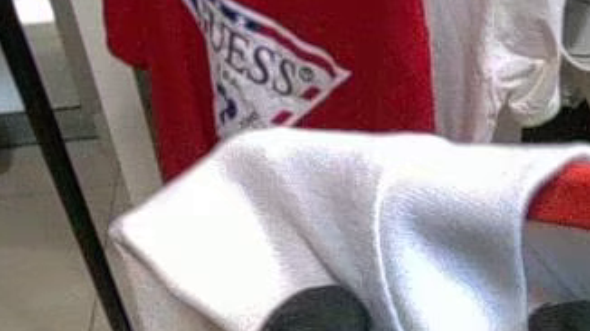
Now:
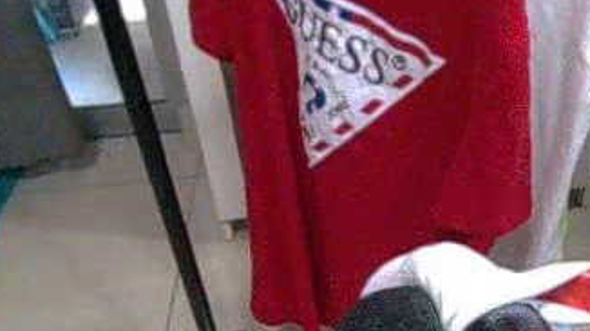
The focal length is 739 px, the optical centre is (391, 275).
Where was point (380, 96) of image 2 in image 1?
[290, 107]
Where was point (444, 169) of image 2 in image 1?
hidden
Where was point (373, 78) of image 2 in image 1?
[282, 89]
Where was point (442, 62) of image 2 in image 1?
[347, 74]
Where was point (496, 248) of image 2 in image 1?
hidden
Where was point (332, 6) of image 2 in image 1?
[238, 16]
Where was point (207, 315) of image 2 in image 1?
[125, 329]
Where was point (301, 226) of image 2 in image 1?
hidden
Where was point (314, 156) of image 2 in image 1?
hidden
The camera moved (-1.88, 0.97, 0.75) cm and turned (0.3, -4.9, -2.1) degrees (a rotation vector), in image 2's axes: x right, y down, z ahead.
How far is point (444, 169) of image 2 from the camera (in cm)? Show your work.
In image 1: hidden, so can't triangulate
Depth ≈ 66.6 cm
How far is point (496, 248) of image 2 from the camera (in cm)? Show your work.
In image 1: hidden, so can't triangulate
Depth ≈ 74.1 cm
